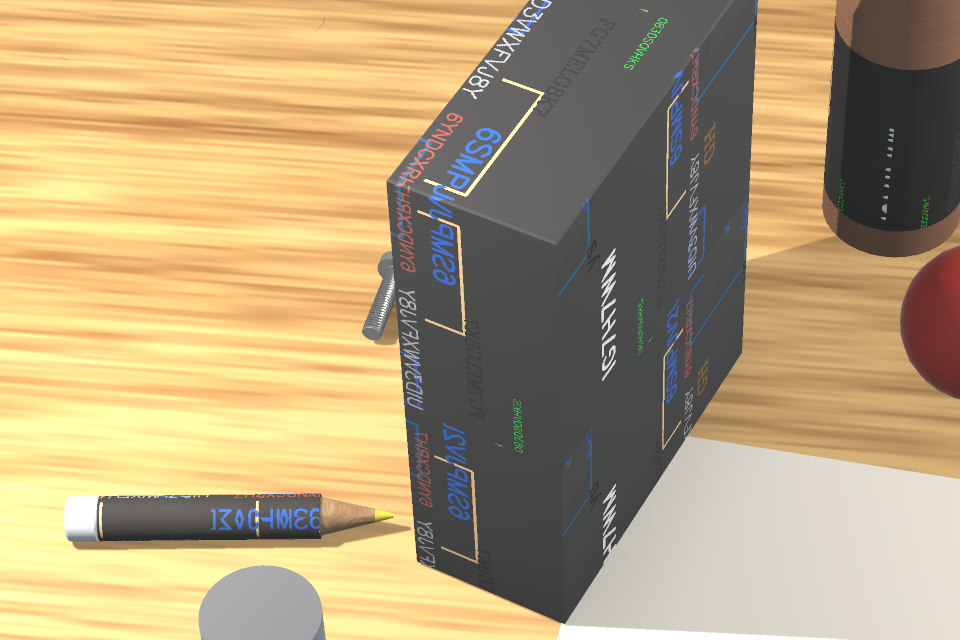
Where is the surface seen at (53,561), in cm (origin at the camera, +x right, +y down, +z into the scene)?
(-15.8, 8.9, 113.5)

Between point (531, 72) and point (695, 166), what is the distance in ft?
0.26

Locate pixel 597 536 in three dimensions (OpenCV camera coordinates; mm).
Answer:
(42, 78, 1104)

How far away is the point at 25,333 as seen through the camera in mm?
1211

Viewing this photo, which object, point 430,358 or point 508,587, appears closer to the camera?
point 430,358

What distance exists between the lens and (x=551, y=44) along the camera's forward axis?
1018 mm

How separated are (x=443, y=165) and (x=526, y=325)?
0.06m

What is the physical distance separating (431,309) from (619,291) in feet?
0.21

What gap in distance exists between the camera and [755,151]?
49.81 inches

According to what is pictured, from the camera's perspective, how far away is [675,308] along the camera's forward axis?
1093 mm

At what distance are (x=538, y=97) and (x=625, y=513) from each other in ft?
0.63

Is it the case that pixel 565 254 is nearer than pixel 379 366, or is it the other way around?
pixel 565 254

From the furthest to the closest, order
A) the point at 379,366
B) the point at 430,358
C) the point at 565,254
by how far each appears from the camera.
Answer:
the point at 379,366, the point at 430,358, the point at 565,254

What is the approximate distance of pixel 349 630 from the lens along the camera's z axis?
1110mm

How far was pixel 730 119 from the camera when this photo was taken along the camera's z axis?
1.07 m

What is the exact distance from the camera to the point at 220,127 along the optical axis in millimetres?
1285

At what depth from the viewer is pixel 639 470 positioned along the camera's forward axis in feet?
3.68
